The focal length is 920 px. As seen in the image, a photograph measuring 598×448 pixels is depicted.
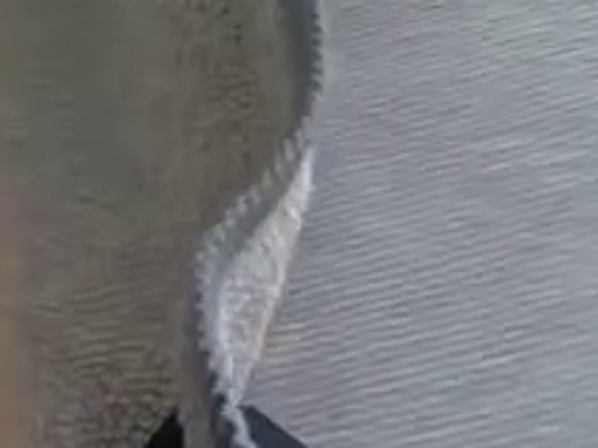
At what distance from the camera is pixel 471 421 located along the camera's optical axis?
16.3 centimetres

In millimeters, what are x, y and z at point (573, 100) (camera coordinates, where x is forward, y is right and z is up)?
(190, 51, 23)

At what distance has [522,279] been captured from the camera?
0.174 meters

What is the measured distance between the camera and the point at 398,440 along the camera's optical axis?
0.527ft

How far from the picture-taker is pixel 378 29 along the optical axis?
199 millimetres

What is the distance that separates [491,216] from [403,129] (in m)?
0.025

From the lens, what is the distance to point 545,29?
0.198 m

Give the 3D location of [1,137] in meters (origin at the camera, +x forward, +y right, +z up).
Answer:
(0.187, -0.063, 0.018)

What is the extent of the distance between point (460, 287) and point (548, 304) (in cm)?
1.5

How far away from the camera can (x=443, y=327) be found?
0.170 m

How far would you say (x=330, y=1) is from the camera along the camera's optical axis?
202 millimetres

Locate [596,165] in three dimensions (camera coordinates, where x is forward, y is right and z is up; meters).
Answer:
(0.184, 0.054, 0.010)

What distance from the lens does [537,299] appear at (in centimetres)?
17.3

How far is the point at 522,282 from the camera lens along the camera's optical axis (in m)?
0.174

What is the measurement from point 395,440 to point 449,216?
44 millimetres

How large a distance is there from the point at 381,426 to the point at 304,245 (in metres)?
0.037
